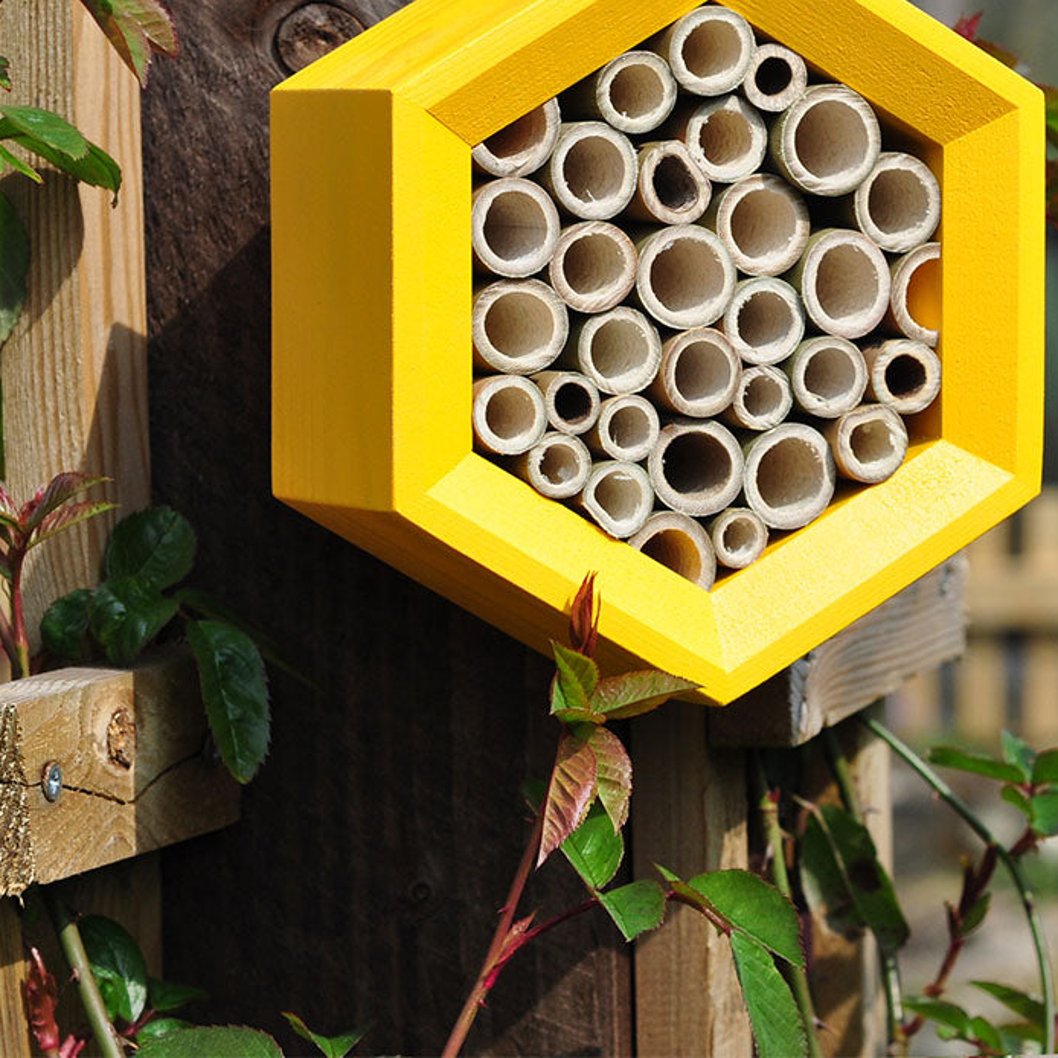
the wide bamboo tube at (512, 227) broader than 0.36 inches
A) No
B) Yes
B
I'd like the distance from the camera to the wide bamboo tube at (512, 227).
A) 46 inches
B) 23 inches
B
